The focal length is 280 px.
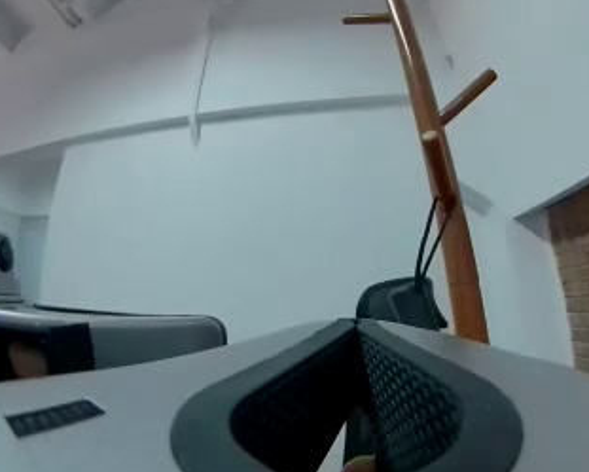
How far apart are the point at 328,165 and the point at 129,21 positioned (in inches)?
77.00

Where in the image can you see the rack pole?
[436, 165]

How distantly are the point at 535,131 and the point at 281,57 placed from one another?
4.270 feet

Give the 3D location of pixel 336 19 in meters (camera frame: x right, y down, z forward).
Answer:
(0.189, -1.258, 1.379)

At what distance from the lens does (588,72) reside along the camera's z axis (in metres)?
0.402

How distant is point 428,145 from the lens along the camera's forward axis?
0.207 metres

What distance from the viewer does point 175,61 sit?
1.536 meters

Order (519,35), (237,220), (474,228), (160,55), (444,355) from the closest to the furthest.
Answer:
(444,355) < (519,35) < (474,228) < (237,220) < (160,55)

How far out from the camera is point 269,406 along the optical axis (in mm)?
79

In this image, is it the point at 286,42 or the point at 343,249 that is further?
the point at 286,42

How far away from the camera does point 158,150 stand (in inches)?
56.94

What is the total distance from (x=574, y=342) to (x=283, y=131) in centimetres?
149.9

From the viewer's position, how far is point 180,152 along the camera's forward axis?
1.412 metres

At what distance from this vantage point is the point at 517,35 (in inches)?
24.60

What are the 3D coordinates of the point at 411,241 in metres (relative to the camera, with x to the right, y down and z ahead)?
(0.460, 0.034, 1.083)

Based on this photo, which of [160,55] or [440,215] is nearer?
[440,215]

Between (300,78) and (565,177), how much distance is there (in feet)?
4.143

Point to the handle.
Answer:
(419, 272)

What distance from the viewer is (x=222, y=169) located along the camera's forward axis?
4.410 ft
